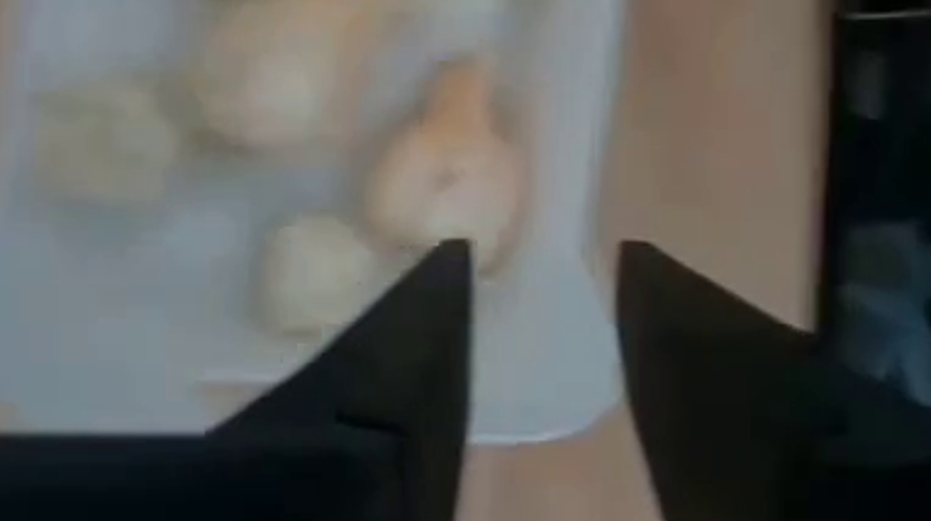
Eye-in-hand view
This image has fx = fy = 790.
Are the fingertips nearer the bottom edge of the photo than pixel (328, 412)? No.
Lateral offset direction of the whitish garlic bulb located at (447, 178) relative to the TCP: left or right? Left.
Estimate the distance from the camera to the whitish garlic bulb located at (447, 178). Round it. It's roughly 21 cm from the lens.
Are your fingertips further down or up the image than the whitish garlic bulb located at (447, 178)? The fingertips are further down in the image.
